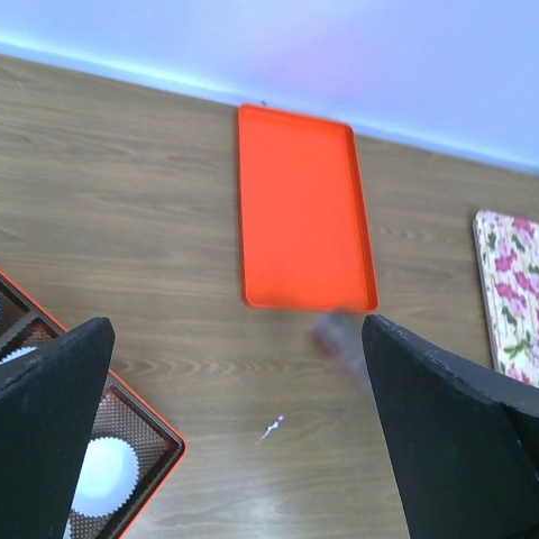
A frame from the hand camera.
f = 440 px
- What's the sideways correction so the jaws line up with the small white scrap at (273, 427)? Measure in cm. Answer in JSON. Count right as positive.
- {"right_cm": 4.2}
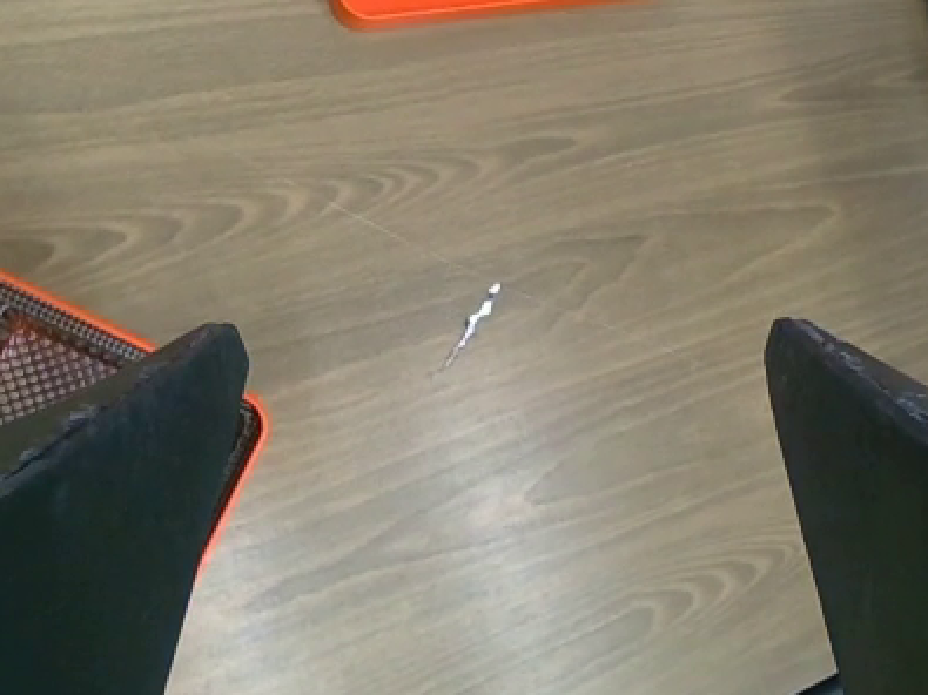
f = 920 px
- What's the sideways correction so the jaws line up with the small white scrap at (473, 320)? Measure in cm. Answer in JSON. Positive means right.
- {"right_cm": -1.5}
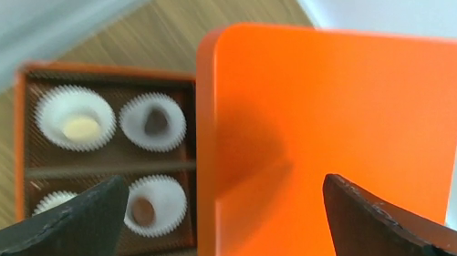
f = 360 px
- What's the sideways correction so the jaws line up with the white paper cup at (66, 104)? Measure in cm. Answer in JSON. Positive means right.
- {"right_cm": -17.4}
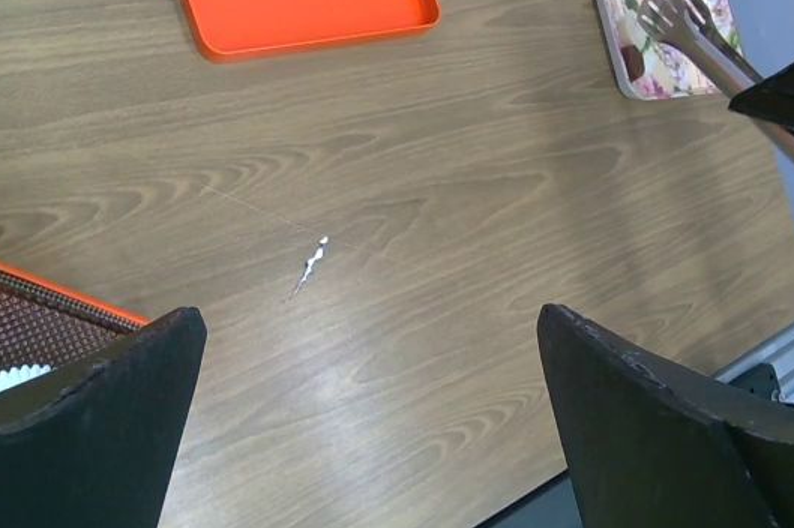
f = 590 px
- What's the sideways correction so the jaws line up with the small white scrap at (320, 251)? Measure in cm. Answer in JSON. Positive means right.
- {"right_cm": -3.6}
